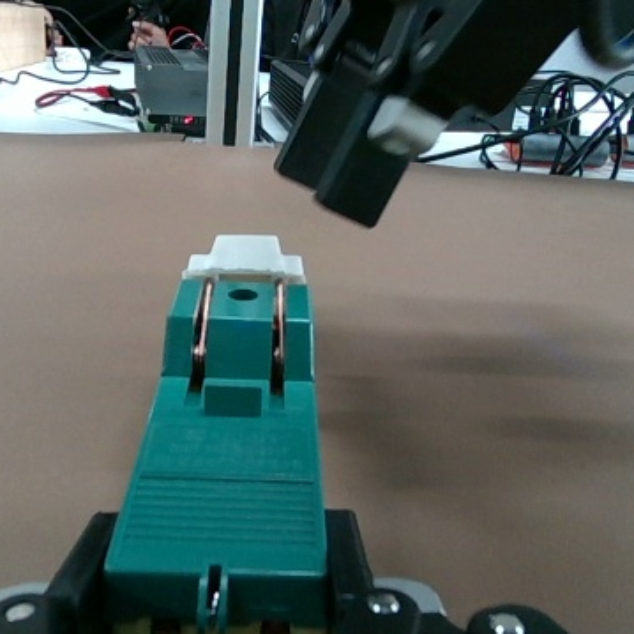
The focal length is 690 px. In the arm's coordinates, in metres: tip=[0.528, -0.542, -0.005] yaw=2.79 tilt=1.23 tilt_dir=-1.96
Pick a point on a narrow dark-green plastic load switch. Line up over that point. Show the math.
Narrow dark-green plastic load switch: pixel (226, 468)
Going straight down, the gripper lands at: (223, 549)
Offset right in the image: about -0.001 m
Offset up in the image: about -0.004 m
Image right, in the arm's axes = (cos(yaw), sin(yaw)) = (cos(2.79), sin(2.79)) = (-0.939, 0.344)
Image up, in the arm's axes = (-sin(yaw), cos(yaw)) = (-0.344, -0.939)
Move = offset right * image right + offset up * image up = -0.001 * (-0.939, 0.344) + (-0.004) * (-0.344, -0.939) = (0.002, 0.003) m
Target = tip + move = (0.528, -0.542) + (0.002, 0.003) = (0.530, -0.539) m
Length of the move = sqrt(0.002^2 + 0.003^2) = 0.004 m
Lined up to begin with (within 0.02 m)? 0.004 < 0.02, so yes
